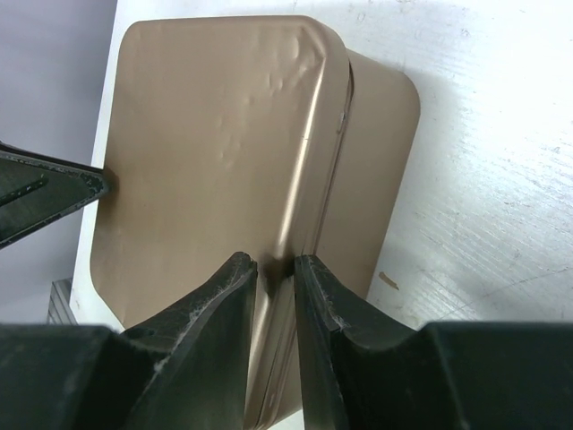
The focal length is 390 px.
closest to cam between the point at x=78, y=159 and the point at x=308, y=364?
point at x=308, y=364
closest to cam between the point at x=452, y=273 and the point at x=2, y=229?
point at x=452, y=273
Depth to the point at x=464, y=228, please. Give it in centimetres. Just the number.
16.6
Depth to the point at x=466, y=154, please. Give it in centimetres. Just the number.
16.4
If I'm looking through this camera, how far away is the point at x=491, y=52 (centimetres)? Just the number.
15.5
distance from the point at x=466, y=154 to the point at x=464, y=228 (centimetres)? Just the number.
3.1
